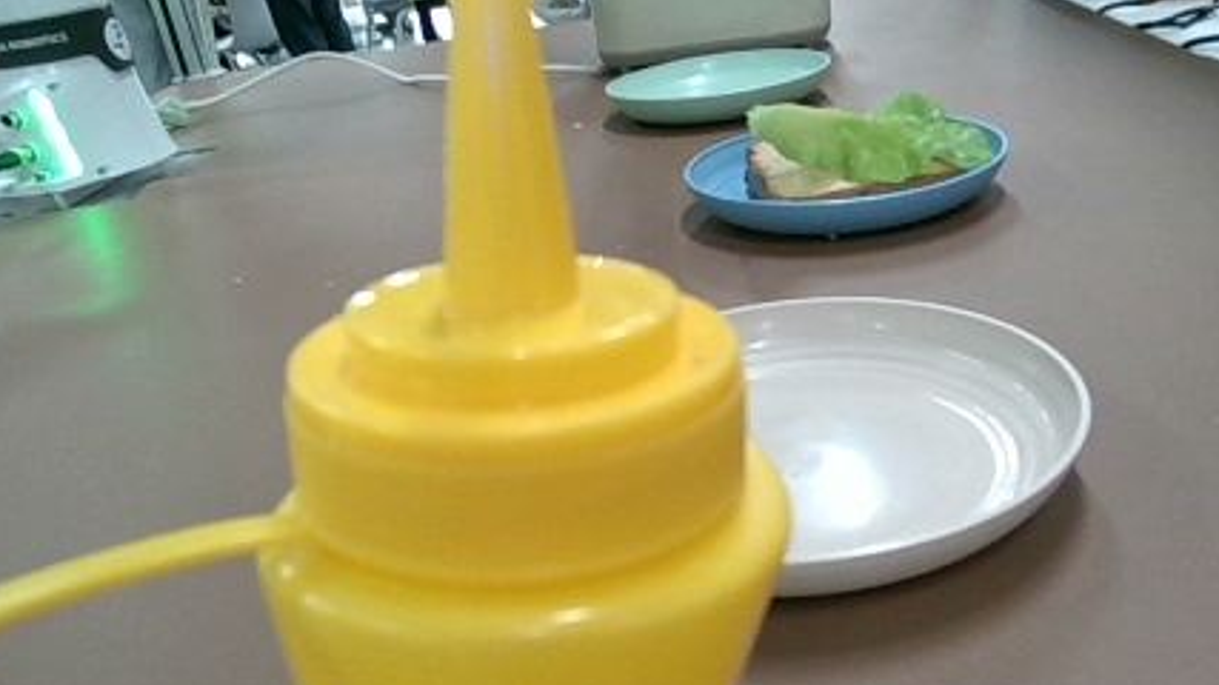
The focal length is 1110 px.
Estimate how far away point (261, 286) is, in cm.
68.6
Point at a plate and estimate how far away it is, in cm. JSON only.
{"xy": [920, 423], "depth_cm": 40.8}
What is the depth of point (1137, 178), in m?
0.654
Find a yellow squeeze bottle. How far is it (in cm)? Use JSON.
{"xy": [529, 563], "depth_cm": 7.9}
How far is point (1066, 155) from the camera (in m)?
0.708
